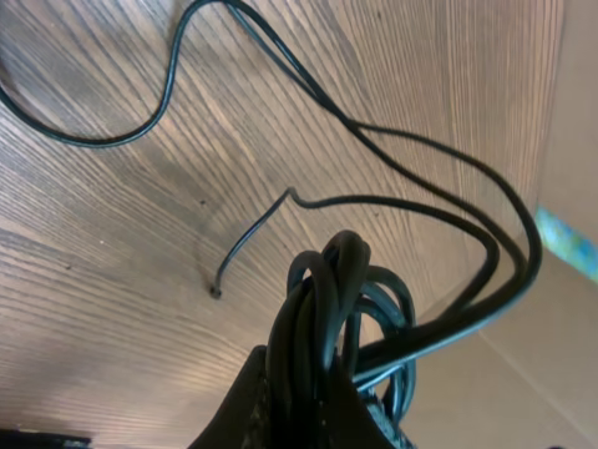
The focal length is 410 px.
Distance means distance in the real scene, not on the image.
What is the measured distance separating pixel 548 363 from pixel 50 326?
0.756m

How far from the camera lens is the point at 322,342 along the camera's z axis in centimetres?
8.3

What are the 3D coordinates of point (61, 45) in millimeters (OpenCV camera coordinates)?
(-137, -103, 232)

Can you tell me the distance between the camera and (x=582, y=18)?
436mm

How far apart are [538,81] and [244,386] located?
22.57 inches

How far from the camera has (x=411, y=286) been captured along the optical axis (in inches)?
27.46

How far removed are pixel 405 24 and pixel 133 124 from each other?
0.239 metres

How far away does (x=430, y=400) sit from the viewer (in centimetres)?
72.7

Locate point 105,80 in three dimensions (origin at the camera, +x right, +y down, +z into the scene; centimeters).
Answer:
(-12.3, -9.1, 25.6)

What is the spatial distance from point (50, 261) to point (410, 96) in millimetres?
356

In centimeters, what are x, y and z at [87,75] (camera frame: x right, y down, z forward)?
(-13.0, -9.2, 24.8)

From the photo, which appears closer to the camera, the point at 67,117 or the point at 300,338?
the point at 300,338

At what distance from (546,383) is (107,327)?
698 mm

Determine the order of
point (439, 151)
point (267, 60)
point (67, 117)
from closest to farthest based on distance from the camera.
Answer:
point (67, 117)
point (267, 60)
point (439, 151)

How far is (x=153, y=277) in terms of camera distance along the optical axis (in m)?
0.381

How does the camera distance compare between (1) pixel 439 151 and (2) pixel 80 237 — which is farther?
(1) pixel 439 151

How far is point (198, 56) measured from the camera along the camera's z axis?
0.905ft

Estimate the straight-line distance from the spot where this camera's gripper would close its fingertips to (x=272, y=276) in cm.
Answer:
38.1

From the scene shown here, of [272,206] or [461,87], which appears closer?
[272,206]

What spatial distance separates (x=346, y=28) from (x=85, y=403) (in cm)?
46.6

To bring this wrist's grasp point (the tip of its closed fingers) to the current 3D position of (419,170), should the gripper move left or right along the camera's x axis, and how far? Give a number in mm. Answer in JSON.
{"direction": "right", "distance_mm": 147}

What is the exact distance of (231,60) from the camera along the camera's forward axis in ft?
0.948

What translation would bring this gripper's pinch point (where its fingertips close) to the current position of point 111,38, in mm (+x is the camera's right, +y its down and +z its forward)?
(-112, -146, 147)

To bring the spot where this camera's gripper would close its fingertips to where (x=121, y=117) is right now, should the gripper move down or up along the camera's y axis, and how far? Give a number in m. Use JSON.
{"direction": "up", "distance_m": 0.106}

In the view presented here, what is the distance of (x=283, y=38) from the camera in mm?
299

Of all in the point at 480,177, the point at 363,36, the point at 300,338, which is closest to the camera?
the point at 300,338

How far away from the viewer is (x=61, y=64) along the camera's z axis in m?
0.238
